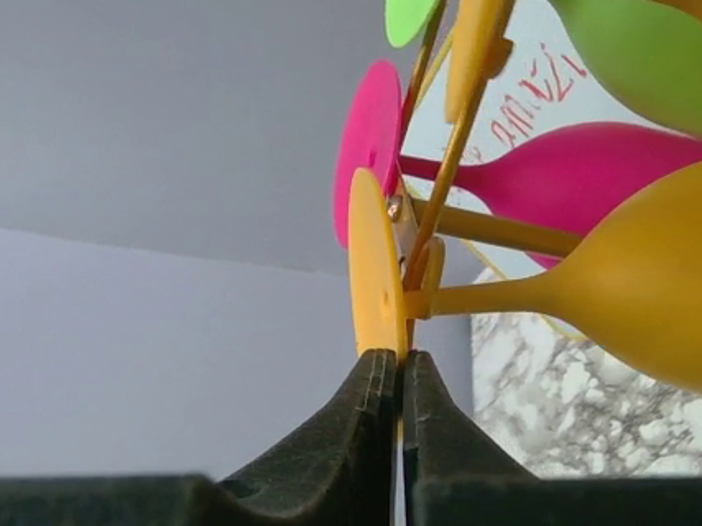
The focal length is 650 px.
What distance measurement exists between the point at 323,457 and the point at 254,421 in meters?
0.849

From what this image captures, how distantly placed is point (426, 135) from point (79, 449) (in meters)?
0.585

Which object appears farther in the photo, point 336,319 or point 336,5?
point 336,319

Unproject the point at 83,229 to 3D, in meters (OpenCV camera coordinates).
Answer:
(-0.369, -0.046, 0.940)

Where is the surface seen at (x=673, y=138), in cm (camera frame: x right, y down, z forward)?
(13.9, -5.4, 26.5)

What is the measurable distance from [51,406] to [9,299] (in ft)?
0.529

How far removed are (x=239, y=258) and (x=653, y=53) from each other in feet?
2.719

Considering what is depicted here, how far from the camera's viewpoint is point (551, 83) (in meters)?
0.470

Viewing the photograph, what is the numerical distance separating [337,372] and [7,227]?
1.639 ft

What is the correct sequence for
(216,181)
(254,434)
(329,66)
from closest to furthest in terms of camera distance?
(329,66) → (216,181) → (254,434)

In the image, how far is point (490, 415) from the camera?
87.2 centimetres

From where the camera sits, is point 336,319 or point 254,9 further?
point 336,319

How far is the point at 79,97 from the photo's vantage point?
2.322ft

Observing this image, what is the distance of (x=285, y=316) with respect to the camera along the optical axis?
3.261ft

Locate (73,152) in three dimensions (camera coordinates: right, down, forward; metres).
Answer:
(-0.319, -0.128, 0.787)

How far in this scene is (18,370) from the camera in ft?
2.833

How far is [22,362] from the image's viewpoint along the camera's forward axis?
2.852 feet

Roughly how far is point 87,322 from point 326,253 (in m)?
0.342

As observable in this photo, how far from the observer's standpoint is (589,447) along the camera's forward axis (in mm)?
629

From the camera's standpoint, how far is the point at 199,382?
0.911 m

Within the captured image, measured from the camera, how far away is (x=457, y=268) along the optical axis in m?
1.021

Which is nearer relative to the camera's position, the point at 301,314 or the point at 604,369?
the point at 604,369

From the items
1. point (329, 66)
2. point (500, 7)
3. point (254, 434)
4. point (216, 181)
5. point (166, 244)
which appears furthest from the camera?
point (166, 244)
